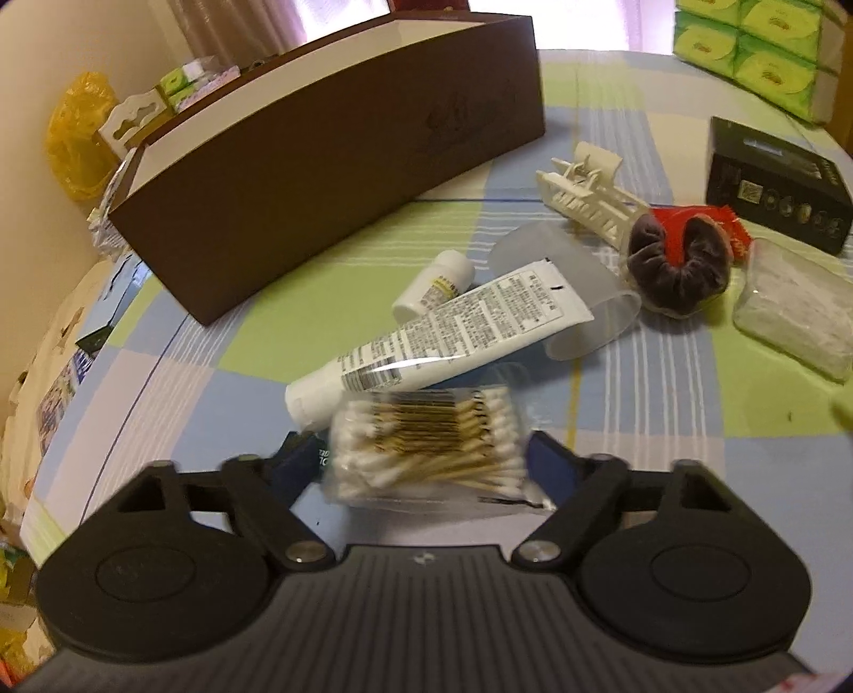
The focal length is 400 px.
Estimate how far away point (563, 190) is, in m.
0.21
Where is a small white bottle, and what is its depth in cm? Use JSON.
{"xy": [435, 283], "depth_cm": 20.3}
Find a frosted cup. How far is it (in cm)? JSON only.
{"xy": [576, 288], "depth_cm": 16.8}
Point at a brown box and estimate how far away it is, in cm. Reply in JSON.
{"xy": [320, 160], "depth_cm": 23.6}
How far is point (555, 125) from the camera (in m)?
0.33
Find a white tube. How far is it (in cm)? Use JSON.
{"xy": [437, 331], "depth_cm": 17.3}
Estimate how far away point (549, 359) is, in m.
0.19
